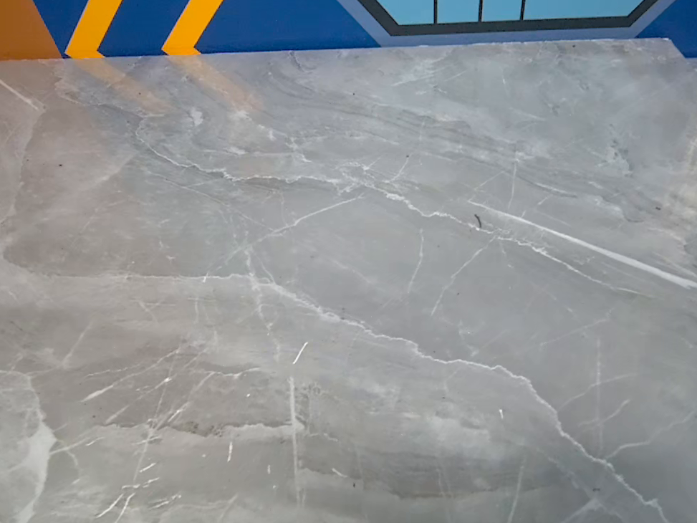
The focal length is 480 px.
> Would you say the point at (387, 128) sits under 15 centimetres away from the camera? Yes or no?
No.
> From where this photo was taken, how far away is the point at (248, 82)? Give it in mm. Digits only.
398
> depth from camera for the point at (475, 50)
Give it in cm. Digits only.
40.0
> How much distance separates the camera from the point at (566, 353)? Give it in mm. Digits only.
200
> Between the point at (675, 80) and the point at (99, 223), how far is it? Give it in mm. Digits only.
405
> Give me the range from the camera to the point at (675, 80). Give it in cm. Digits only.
34.1
